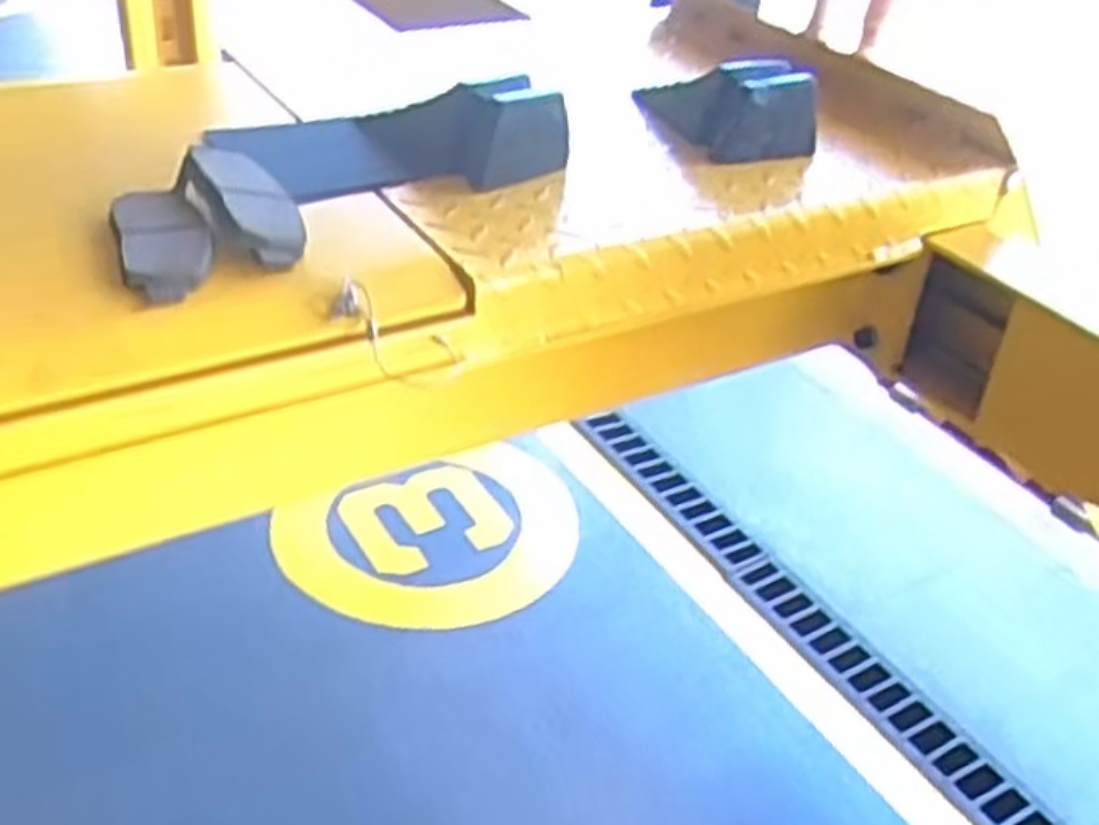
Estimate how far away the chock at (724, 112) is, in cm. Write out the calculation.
Endpoints: (635, 102), (816, 84)
Actual span: about 15.6 cm
Apparent span = sqrt((816 - 635)^2 + (102 - 84)^2) = 182 px
Focal length: about 1140 px
Depth = focal length * actual span / apparent span = 1140 * 15.6 / 182 = 97.7 cm
